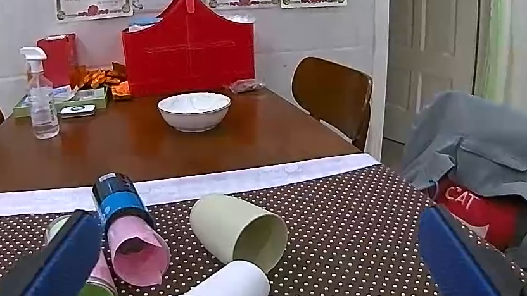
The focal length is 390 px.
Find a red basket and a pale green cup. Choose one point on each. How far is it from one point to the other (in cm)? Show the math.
Red basket: pixel (187, 51), depth ≈ 118.0 cm
Pale green cup: pixel (236, 233), depth ≈ 38.4 cm
Gap in the image plane ≈ 34.7 cm
Depth gap = 118.0 - 38.4 = 79.6 cm
Total distance = √(gap in the image plane² + depth gap²) = √(34.7² + 79.6²) = 86.8 cm
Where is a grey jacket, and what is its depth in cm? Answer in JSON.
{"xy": [503, 164], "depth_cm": 64.6}
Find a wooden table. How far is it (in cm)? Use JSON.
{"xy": [144, 147], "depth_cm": 78.6}
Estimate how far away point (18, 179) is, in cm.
61.9
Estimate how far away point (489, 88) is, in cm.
197.4
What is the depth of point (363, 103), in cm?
99.6
